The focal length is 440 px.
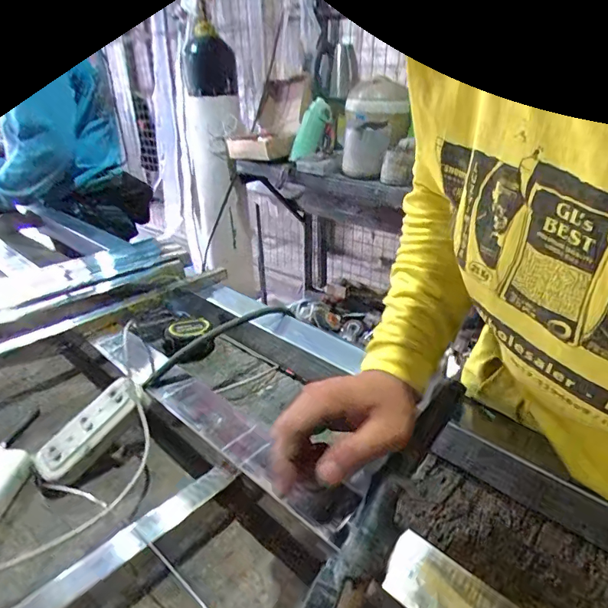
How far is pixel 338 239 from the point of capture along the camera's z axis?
6.877 ft

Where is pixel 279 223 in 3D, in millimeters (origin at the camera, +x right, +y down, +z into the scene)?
(-124, -416, 2280)

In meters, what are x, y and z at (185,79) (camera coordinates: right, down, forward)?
(-0.456, -0.866, 1.705)

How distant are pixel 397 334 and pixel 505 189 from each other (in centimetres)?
16.7

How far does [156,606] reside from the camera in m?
0.337

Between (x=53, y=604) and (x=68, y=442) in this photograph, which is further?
(x=68, y=442)

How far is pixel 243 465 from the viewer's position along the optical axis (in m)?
0.395

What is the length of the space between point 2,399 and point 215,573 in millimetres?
374

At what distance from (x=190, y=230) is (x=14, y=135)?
116.9cm

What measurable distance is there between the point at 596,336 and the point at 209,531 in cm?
34.1

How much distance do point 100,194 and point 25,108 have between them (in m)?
0.286

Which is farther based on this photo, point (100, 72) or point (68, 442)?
point (100, 72)

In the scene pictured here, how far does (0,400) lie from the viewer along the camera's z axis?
0.554m

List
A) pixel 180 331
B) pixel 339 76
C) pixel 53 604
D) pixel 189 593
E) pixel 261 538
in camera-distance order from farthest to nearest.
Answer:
pixel 339 76 > pixel 180 331 > pixel 261 538 > pixel 189 593 > pixel 53 604

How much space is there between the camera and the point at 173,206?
2623mm

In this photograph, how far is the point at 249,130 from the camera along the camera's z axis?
1.738 meters

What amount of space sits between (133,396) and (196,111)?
5.055ft

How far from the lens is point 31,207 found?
1.116 metres

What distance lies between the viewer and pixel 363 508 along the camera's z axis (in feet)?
1.048

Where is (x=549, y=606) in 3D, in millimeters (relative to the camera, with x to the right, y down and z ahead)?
(189, 232, 340)

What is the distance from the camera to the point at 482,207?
0.284 meters

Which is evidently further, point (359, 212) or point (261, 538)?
point (359, 212)

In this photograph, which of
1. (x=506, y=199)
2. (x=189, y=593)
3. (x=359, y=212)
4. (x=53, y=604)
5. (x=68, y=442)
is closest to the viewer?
(x=506, y=199)
